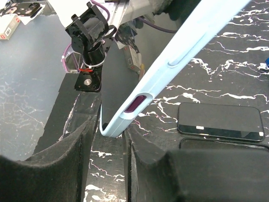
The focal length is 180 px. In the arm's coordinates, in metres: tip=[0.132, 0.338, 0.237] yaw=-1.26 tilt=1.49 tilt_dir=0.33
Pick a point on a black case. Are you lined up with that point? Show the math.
Black case: at (227, 145)
Going straight down, the gripper lands at: (106, 124)
Gap right in the image ≈ 0.177 m
Gap up in the image ≈ 0.049 m, ignoring height (the point only appears below the landing spot because of the viewpoint)
Image right, in the arm's axes = (cos(yaw), sin(yaw)) = (cos(-1.26), sin(-1.26)) = (0.306, -0.952)
Image up, in the arm's axes = (-sin(yaw), cos(yaw)) = (0.952, 0.306)
Move = gap right × image right + gap up × image up = 0.177 × (0.306, -0.952) + 0.049 × (0.952, 0.306) = (0.101, -0.154) m
Goal = tip + move = (0.132, 0.338) + (0.101, -0.154) = (0.233, 0.184) m
Distance to move = √(0.101² + (-0.154)²) = 0.184 m
Lined up (within 0.02 m)? 0.184 ≥ 0.02, so no
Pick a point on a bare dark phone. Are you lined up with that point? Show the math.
Bare dark phone: at (220, 121)
Going straight down, the gripper lands at: (106, 124)
Gap right in the image ≈ 0.177 m
Gap up in the image ≈ 0.097 m
Image right, in the arm's axes = (cos(yaw), sin(yaw)) = (cos(-1.26), sin(-1.26)) = (0.306, -0.952)
Image up, in the arm's axes = (-sin(yaw), cos(yaw)) = (0.952, 0.306)
Move = gap right × image right + gap up × image up = 0.177 × (0.306, -0.952) + 0.097 × (0.952, 0.306) = (0.147, -0.139) m
Goal = tip + move = (0.132, 0.338) + (0.147, -0.139) = (0.279, 0.199) m
Distance to move = √(0.147² + (-0.139)²) = 0.202 m
Lined up (within 0.02 m)? 0.202 ≥ 0.02, so no
